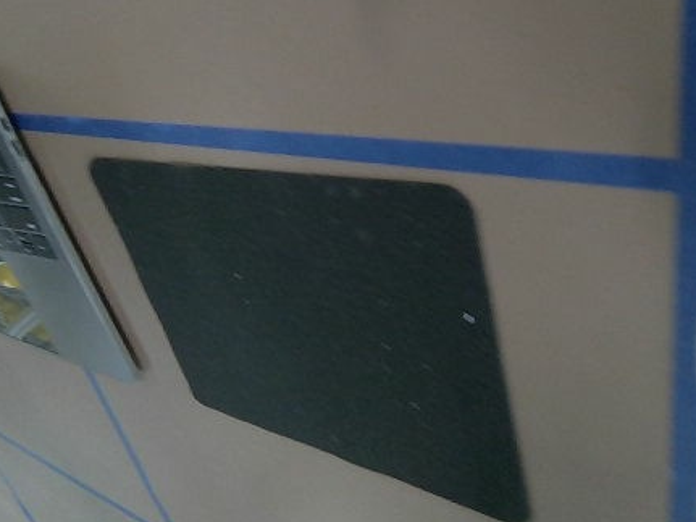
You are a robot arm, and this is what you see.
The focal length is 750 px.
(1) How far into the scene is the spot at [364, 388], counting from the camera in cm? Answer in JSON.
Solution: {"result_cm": 32.8}
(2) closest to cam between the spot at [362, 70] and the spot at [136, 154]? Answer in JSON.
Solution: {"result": "spot at [362, 70]"}
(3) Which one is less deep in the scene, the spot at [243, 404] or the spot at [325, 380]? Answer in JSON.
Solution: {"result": "spot at [325, 380]"}
